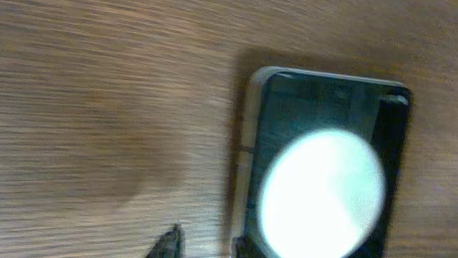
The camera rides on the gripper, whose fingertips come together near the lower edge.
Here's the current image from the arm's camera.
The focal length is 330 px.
- alignment move for the phone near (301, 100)?
(A) 32 mm right, then 32 mm down (B) 32 mm left, then 32 mm up (C) 32 mm left, then 32 mm down (D) 32 mm right, then 32 mm up
- (D) 32 mm right, then 32 mm up
- Is the phone beyond where the jaws end up after a 72 mm advance along their pointing direction?
(A) Yes (B) No
- (B) No
